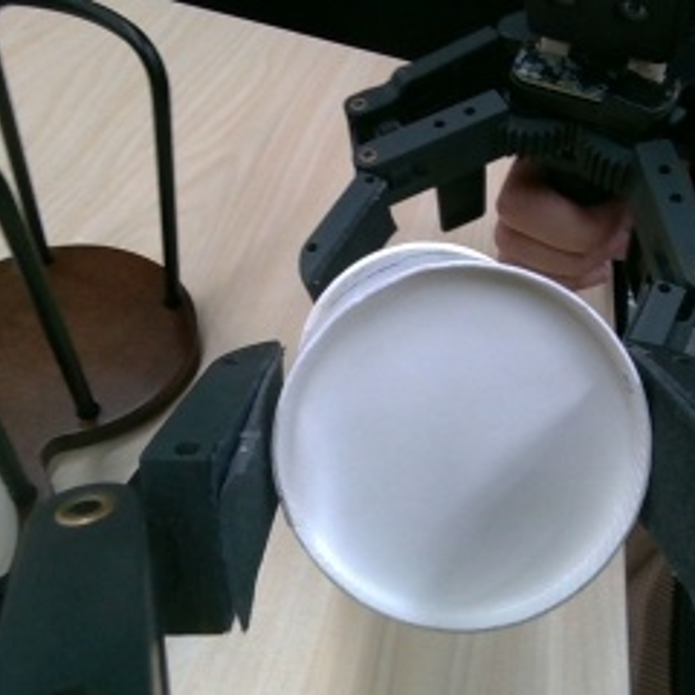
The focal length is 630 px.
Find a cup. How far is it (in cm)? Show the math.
Pixel: (461, 441)
Endpoints: (288, 383), (634, 507)
Apparent span = √((634 - 288)² + (507 - 383)²) = 368 px
True span ≈ 5.0 cm
Distance from the camera = focal length × true span / apparent span = 630 × 5.0 / 368 = 8.6 cm
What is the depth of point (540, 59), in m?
0.182
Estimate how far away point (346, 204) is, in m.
0.176
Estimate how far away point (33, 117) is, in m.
0.374
